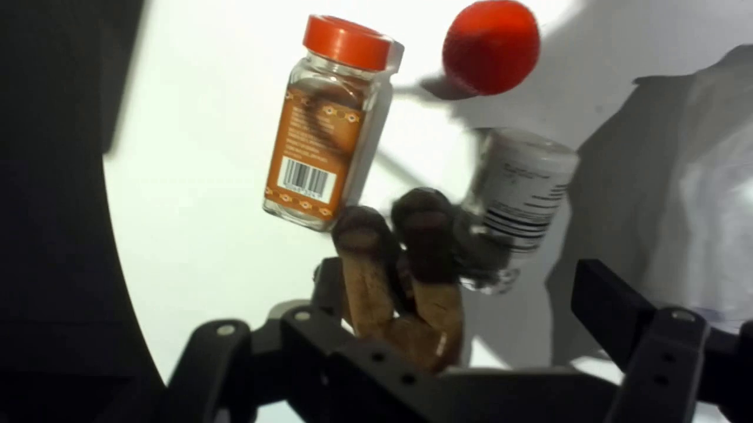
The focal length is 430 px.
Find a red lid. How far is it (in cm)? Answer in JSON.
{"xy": [349, 43], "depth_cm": 20.5}
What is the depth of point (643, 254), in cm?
25.2
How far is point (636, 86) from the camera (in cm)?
22.0
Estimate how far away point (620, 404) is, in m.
0.076
